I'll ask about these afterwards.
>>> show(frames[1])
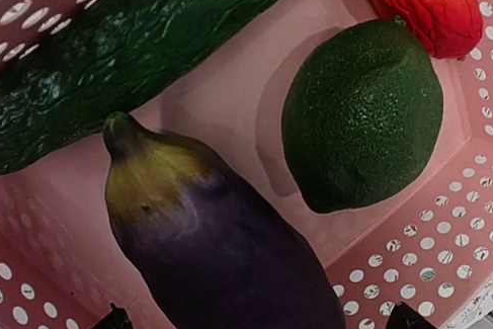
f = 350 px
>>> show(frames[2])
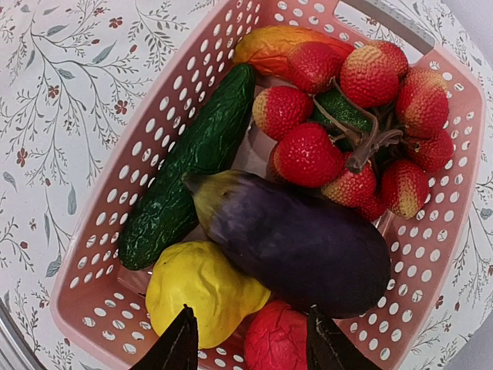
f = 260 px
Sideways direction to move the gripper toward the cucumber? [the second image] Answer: left
